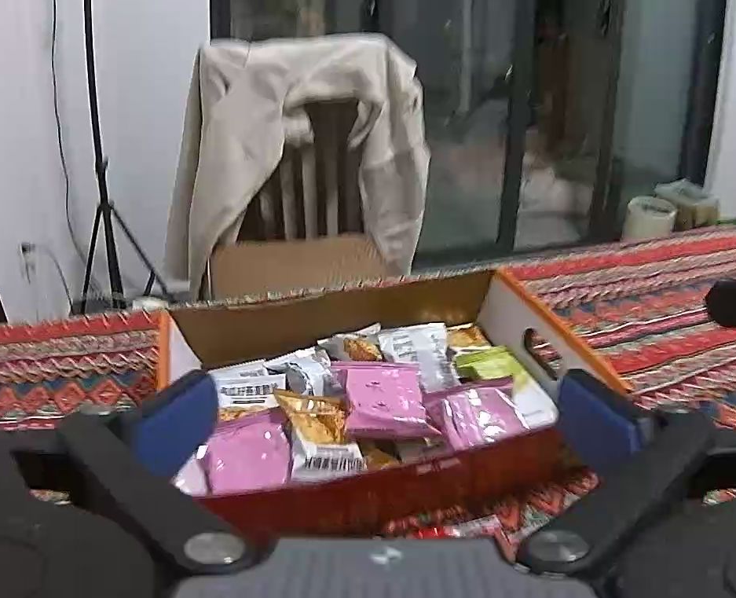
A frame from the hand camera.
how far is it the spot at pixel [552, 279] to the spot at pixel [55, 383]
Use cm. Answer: 58.2 centimeters
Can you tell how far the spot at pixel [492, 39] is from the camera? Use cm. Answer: 216.3 centimeters
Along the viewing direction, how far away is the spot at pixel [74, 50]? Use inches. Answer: 56.1 inches
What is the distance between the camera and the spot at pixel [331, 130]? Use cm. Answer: 126.5 centimeters
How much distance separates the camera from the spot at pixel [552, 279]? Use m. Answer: 0.715 meters
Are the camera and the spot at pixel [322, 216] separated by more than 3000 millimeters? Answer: no
